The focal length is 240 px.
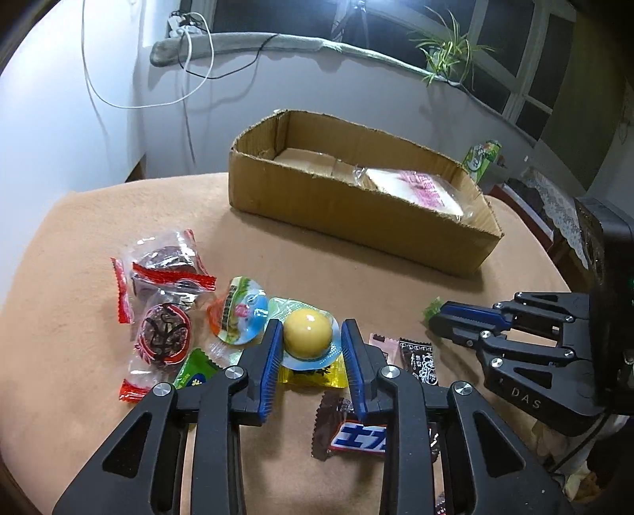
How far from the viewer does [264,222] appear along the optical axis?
21.7cm

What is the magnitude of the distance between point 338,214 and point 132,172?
681 mm

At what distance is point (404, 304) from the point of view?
187mm

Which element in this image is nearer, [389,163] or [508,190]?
[389,163]

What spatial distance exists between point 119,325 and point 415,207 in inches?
9.08

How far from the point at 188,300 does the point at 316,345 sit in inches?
3.00

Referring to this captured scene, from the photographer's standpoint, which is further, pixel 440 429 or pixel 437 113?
pixel 437 113

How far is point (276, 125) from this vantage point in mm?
265

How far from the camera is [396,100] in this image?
568 millimetres

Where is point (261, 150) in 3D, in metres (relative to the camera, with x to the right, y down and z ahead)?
(-0.059, -0.129, 0.252)

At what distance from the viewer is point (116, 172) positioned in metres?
0.381

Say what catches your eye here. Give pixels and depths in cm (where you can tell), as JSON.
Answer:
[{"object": "cardboard box", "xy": [356, 214], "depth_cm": 18.8}, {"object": "chocolate bar", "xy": [356, 433], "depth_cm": 10.1}, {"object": "yellow wrapped candy", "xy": [317, 374]}, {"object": "green candy", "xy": [432, 307], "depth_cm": 17.9}, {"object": "yellow jelly cup", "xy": [307, 332], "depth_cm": 11.4}, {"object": "tan table", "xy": [79, 277]}]

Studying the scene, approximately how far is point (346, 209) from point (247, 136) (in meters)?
0.120

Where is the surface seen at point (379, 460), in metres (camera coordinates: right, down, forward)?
(0.039, 0.117, 0.105)

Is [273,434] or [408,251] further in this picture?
[408,251]

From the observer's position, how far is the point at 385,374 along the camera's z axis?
0.077 meters

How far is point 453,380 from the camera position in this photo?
0.147m

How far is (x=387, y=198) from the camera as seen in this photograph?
0.166 meters
